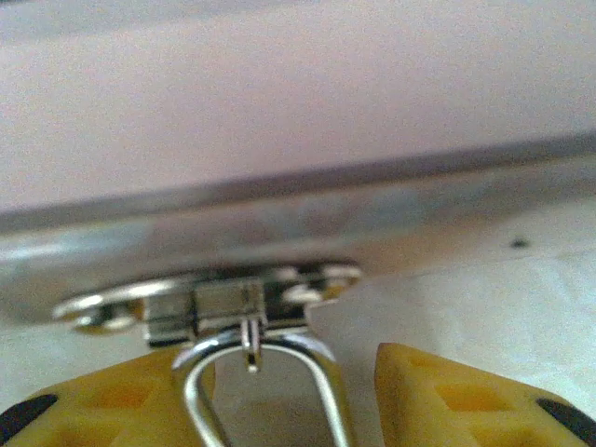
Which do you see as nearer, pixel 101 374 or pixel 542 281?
pixel 101 374

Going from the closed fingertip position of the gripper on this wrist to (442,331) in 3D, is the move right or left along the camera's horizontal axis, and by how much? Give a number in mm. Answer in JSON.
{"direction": "right", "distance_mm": 39}

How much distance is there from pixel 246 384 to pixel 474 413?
5.8cm

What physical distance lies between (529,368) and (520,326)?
11 mm

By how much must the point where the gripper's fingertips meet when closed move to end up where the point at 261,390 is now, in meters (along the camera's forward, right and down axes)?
(0.004, -0.011, 0.010)

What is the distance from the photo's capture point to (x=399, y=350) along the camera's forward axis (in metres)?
0.084

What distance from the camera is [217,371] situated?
98mm

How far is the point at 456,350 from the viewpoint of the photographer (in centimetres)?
9.9

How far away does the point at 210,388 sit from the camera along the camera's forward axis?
8.9 centimetres

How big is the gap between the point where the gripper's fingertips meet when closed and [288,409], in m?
0.015

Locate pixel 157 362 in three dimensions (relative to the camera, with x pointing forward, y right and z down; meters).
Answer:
(0.077, -0.029, 0.029)

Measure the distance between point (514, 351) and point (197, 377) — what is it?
0.274ft

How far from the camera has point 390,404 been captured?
8.1 centimetres

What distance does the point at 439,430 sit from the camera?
0.187 ft

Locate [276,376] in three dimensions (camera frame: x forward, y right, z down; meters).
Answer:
(0.098, -0.005, 0.041)

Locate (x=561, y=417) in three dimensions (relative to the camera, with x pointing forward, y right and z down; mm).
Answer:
(59, 43, 32)

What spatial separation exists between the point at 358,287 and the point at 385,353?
0.87 inches

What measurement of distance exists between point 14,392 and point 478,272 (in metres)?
0.132

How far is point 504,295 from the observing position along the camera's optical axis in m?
0.102

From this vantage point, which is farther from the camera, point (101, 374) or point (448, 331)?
point (448, 331)

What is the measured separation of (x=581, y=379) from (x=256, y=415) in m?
0.087

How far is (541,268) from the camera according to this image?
0.104 metres

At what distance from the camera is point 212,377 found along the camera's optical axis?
9.1cm
